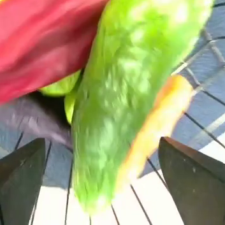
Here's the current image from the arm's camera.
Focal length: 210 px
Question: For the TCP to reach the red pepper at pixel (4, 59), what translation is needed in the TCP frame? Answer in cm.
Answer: Left by 4.6 centimetres, then up by 4.5 centimetres, then back by 0.1 centimetres

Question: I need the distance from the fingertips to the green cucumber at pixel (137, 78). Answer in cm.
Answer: About 4.0 centimetres

